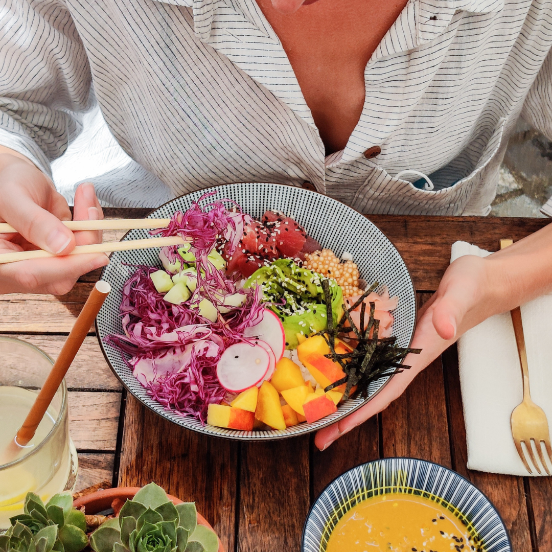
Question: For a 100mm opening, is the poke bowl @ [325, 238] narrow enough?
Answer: Nope

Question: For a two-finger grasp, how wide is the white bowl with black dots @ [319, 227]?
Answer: Around 218mm, I'd say.

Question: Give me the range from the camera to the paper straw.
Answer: I'd say 421mm.

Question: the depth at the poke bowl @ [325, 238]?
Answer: It's roughly 609mm from the lens.

